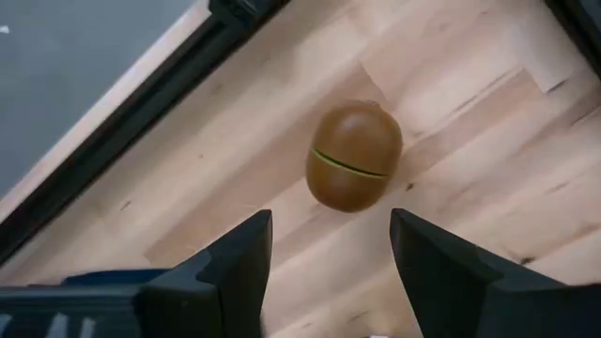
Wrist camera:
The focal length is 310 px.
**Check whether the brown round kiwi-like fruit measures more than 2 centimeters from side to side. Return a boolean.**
true

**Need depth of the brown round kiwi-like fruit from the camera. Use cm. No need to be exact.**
16 centimeters

